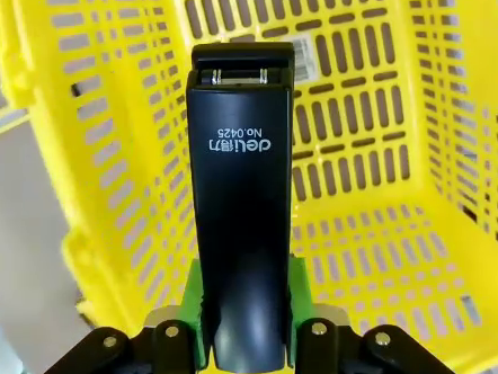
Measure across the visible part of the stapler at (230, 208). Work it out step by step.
Real span: about 2.5 cm
Edge pixels: (194, 208), (291, 208)
Apparent span = 291 - 194 = 97 px
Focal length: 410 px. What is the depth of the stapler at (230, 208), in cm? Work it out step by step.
Depth = focal length * real span / apparent span = 410 * 2.5 / 97 = 10.6 cm
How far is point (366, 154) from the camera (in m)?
0.350
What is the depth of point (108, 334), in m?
0.097
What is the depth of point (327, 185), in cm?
36.0
